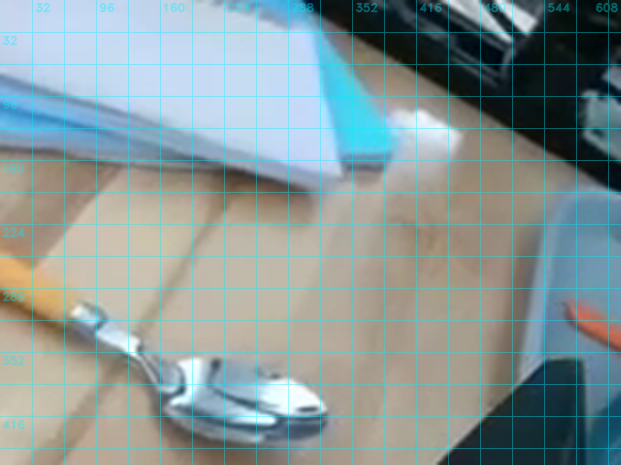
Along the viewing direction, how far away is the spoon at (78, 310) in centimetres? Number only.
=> 38.5
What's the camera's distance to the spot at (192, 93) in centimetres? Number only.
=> 47.9
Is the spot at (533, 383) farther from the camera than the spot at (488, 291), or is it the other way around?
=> spot at (488, 291)
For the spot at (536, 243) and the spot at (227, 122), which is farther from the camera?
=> spot at (536, 243)
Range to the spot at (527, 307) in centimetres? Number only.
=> 46.9
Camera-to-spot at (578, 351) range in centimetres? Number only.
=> 48.8
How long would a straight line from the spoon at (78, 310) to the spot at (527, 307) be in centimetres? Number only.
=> 19.5
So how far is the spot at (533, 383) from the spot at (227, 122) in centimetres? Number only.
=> 38.5
